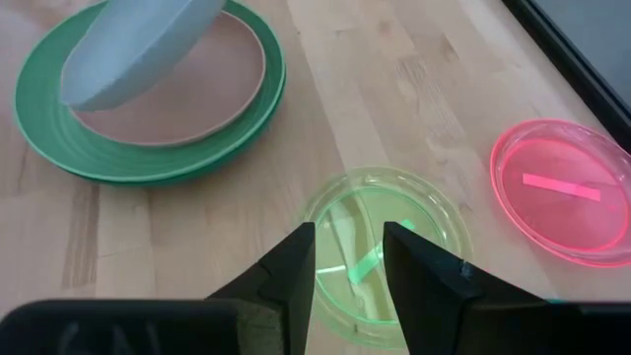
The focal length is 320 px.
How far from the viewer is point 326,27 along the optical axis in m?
0.409

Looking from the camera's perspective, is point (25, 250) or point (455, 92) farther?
point (455, 92)

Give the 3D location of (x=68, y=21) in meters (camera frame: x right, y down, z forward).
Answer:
(-0.259, -0.166, 0.330)

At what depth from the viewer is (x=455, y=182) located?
31.3 cm

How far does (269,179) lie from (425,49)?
0.851 feet

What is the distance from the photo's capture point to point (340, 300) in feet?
0.851

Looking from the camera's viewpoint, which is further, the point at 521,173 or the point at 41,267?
the point at 521,173

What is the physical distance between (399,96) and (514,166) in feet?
0.457

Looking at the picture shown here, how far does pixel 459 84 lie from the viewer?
37.2cm

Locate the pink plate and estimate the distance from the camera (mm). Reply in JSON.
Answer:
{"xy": [202, 99], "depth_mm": 312}

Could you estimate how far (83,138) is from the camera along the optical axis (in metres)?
0.279

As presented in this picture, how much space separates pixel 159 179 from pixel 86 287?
0.108m

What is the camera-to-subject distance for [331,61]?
38.1 centimetres

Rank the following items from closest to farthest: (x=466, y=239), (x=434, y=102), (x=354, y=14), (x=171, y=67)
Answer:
(x=171, y=67), (x=466, y=239), (x=434, y=102), (x=354, y=14)

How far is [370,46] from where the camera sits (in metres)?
0.395

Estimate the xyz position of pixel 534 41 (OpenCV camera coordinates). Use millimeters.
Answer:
(283, -179, 410)

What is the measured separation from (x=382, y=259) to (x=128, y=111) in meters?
0.267

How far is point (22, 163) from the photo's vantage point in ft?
0.999
